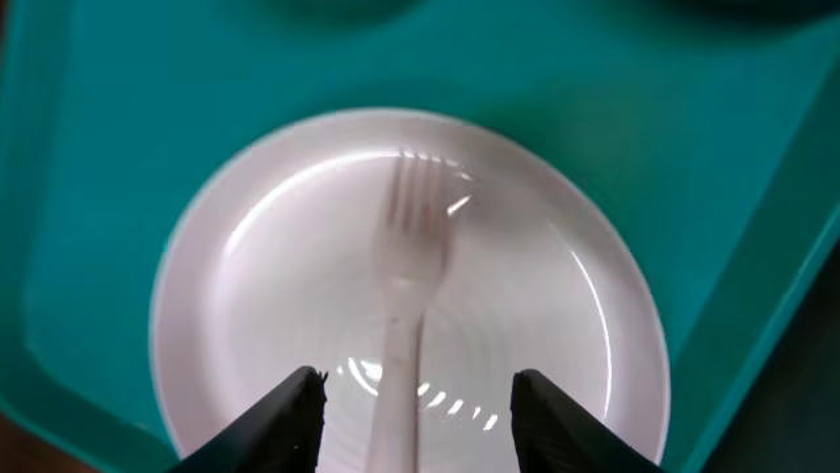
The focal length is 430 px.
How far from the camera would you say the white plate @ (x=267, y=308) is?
17.1 cm
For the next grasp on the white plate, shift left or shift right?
left
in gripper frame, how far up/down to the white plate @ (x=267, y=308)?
down: 2.7 cm
